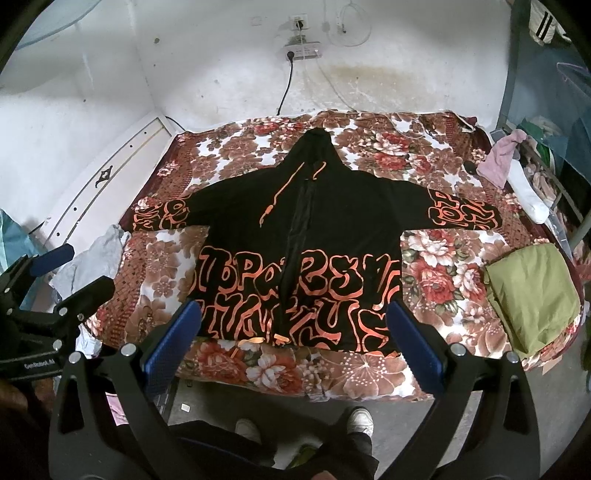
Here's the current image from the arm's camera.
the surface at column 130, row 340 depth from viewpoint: 486 mm
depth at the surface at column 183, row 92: 1061 mm
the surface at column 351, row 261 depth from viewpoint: 585 mm
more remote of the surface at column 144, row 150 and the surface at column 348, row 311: the surface at column 144, row 150
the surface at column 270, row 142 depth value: 1070 mm
